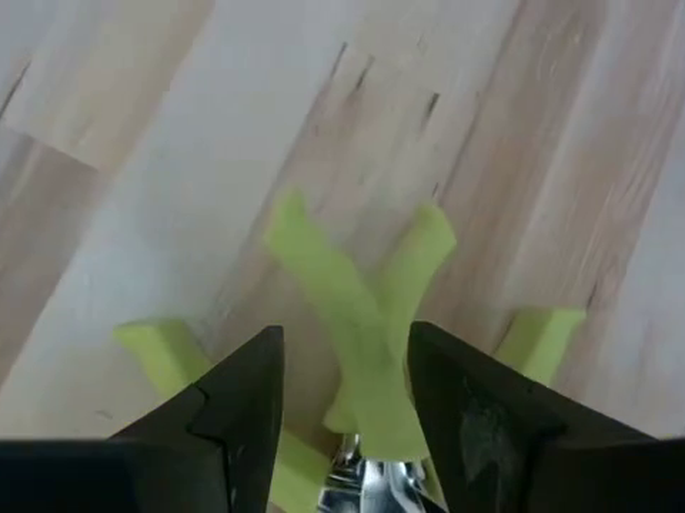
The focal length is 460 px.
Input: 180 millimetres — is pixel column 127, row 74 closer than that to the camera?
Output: Yes
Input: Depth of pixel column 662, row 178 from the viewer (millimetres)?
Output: The depth is 189 millimetres.
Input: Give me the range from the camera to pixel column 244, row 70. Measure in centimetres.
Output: 15.3 centimetres, roughly.
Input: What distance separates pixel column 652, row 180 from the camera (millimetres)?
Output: Its depth is about 188 millimetres.
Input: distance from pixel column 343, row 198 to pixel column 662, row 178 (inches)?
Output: It comes to 5.1 inches.
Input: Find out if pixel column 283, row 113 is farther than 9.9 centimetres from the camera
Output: Yes
